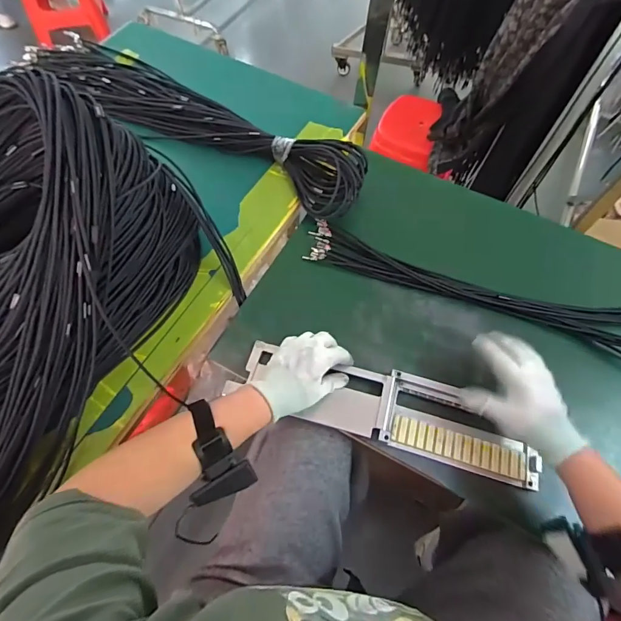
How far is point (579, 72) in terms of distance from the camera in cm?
75.5

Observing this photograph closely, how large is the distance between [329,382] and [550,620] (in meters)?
0.366

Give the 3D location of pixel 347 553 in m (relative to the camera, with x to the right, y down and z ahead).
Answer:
(0.117, 0.761, 1.218)

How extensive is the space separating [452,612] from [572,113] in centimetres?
93.1

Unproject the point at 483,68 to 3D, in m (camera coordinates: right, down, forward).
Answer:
(0.420, -0.585, 0.943)

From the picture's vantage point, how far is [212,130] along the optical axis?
694 millimetres

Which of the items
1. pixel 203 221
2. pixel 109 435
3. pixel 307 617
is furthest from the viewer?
pixel 203 221

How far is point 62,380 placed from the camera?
44.7cm

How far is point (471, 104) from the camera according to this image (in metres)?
1.027

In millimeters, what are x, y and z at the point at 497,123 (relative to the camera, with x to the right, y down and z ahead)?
(481, -482, 1002)

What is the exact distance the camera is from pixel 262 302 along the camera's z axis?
588 millimetres

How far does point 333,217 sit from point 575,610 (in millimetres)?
587

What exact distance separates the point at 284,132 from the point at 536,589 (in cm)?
93.8

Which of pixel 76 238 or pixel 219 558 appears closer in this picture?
pixel 76 238

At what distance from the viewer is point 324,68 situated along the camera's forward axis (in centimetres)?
197.5

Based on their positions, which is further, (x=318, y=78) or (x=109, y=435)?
(x=318, y=78)

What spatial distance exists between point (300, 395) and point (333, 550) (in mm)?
242

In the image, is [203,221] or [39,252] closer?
[39,252]

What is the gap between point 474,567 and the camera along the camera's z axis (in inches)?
20.16

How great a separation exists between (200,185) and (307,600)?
0.662m

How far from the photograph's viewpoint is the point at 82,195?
404 millimetres

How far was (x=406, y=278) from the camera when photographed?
60.7cm

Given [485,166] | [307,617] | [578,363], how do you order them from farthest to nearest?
[485,166], [578,363], [307,617]
